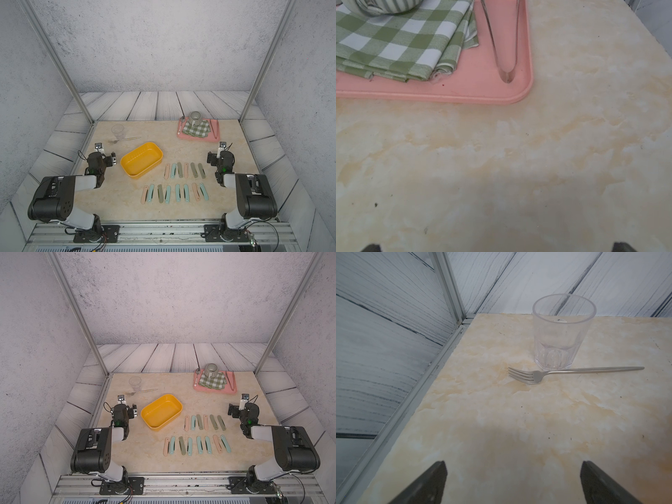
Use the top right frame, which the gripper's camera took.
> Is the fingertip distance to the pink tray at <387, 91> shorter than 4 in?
nope
